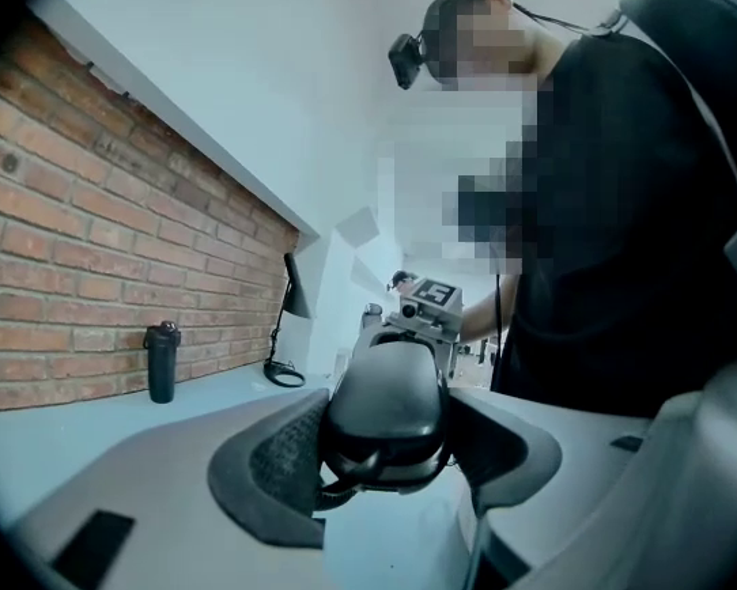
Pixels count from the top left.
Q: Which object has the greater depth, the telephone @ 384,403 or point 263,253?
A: Point 263,253 sits farther back.
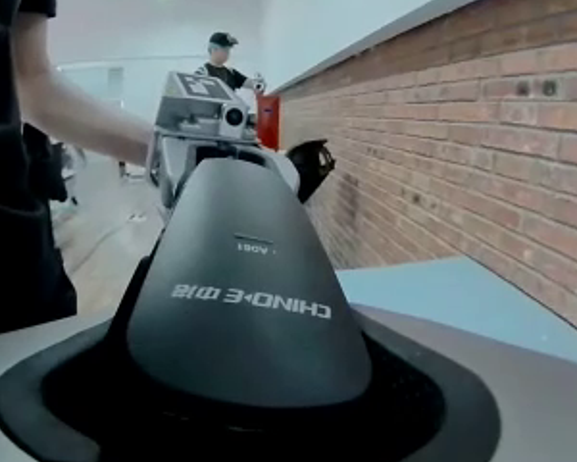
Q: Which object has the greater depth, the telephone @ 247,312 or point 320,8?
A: Point 320,8 sits farther back.
